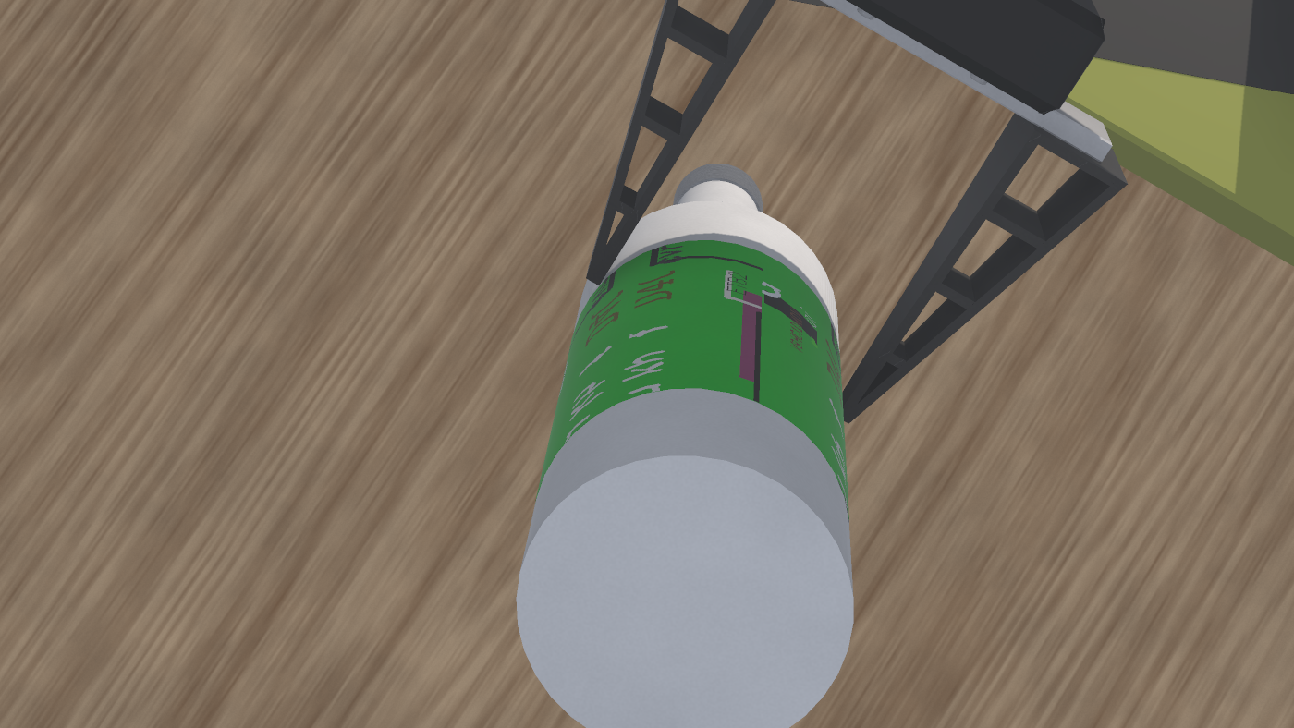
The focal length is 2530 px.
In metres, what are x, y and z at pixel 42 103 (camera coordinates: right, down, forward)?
(-0.395, -0.170, 1.647)

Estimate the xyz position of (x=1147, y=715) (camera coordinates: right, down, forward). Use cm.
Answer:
(30.7, 21.6, 154.8)

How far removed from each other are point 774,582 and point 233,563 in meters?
1.049

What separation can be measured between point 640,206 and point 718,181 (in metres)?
0.146

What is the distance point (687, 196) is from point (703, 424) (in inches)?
10.25

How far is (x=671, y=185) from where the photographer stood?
5.361 ft

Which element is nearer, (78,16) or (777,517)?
(777,517)

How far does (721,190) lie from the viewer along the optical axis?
2.676ft

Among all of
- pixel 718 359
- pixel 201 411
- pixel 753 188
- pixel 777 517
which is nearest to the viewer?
pixel 777 517

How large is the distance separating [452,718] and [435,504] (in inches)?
5.27

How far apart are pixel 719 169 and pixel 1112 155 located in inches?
7.11

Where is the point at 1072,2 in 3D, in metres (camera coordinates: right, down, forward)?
(0.108, -0.092, 0.641)

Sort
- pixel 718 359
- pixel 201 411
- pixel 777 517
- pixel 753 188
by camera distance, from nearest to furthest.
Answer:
pixel 777 517 → pixel 718 359 → pixel 753 188 → pixel 201 411

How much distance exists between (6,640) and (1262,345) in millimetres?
809

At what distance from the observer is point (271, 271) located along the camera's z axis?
1.619 meters

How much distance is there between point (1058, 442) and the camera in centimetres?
159.2

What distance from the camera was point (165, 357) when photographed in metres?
1.604

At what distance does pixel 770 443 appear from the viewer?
1.880ft

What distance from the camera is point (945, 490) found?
1584mm

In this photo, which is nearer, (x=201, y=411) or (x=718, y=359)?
(x=718, y=359)

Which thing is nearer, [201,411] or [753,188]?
[753,188]

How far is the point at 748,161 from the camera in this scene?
1638mm

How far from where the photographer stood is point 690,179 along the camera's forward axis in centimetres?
83.5
